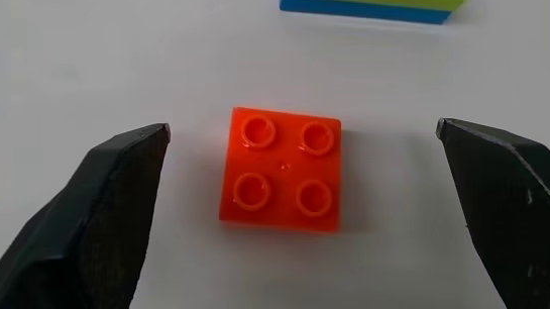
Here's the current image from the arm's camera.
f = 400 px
the small orange brick at 282,171 breadth	29 millimeters
